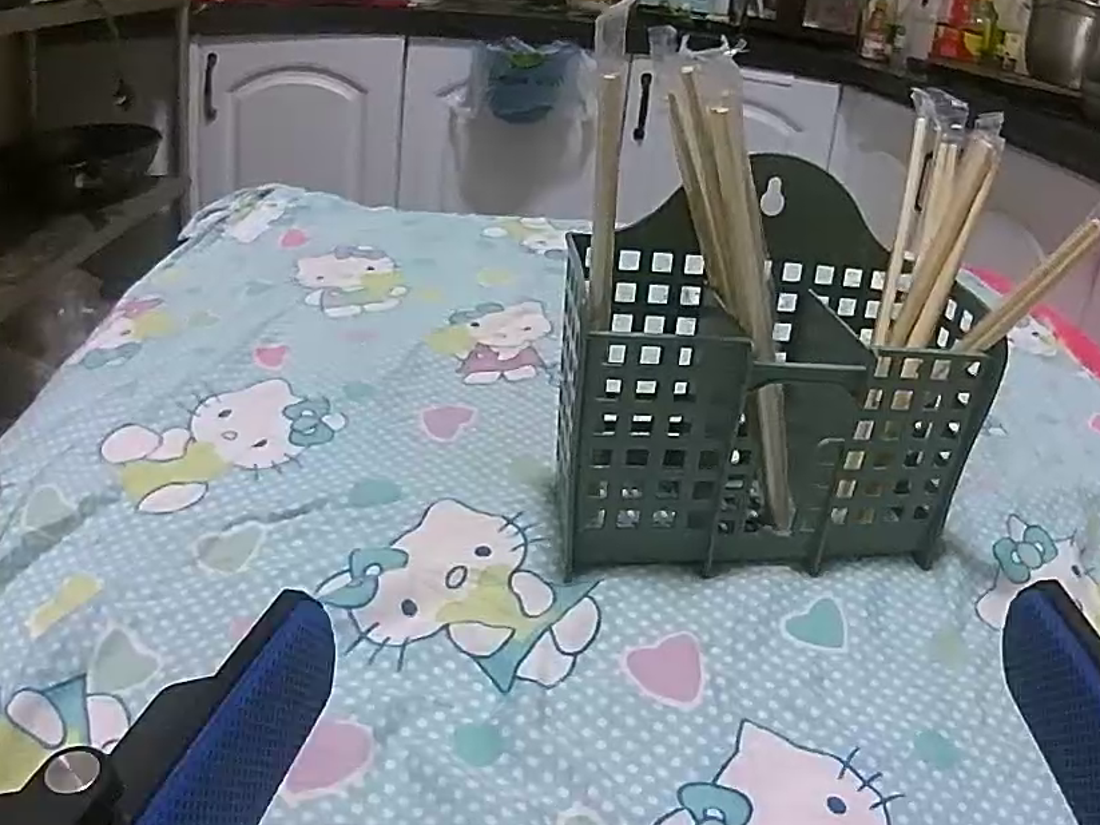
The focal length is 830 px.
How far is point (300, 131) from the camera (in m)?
1.374
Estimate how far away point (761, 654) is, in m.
0.298
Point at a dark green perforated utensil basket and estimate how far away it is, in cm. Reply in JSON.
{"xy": [654, 484], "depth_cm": 32.0}
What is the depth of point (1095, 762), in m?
0.080
